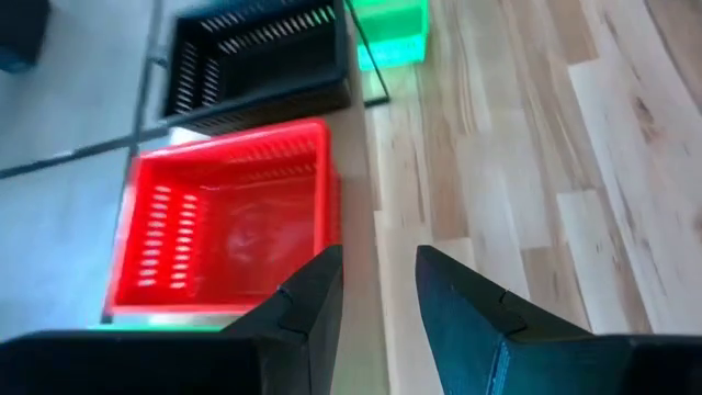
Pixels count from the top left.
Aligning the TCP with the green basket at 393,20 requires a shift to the right.
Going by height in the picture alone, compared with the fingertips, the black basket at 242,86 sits higher.
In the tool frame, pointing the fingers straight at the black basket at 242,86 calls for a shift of 116 millimetres to the left and 43 millimetres up.
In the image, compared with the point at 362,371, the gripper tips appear higher.
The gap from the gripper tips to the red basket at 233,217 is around 219 millimetres.
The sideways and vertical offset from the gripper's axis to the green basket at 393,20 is 39 millimetres to the right and 117 millimetres up.
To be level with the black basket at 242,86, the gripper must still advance 255 millimetres.
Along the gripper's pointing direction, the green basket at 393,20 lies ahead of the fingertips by 403 millimetres.
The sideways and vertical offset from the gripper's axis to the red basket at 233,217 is 112 millimetres to the left and 60 millimetres down.
